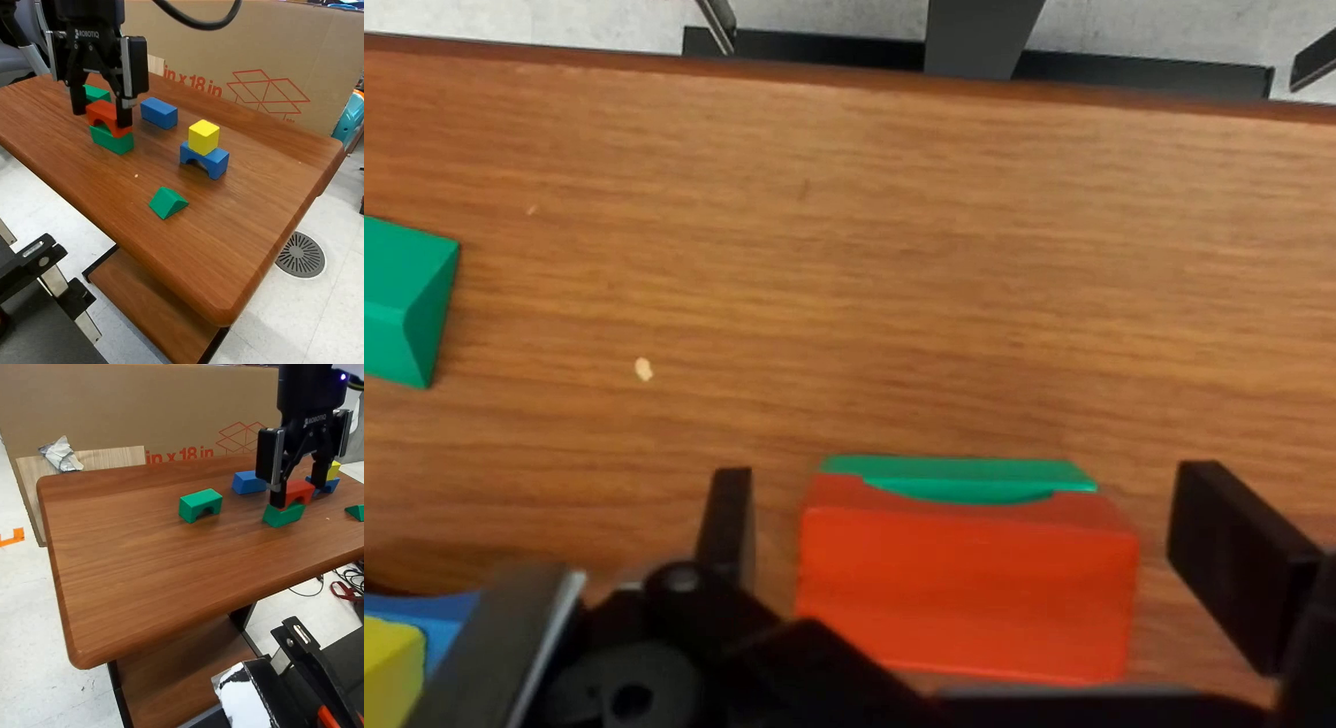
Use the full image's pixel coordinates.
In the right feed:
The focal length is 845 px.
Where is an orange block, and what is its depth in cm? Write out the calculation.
Location: (969, 584)
Edge pixels: (800, 568), (1133, 593)
Span in the image = sqrt((1133 - 800)^2 + (593 - 568)^2) = 334 px
Real span: about 6.3 cm
Distance = focal length * real span / span in the image = 845 * 6.3 / 334 = 15.9 cm
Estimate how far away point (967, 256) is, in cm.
20.9
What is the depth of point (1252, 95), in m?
0.90
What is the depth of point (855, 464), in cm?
20.3
